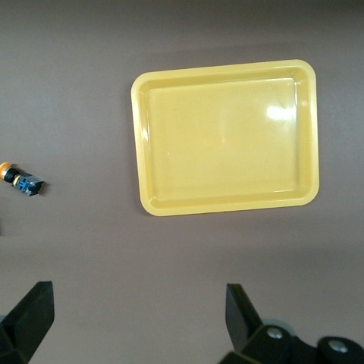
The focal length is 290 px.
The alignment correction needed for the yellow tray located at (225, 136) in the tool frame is 13.5 cm to the right and 10.1 cm up.
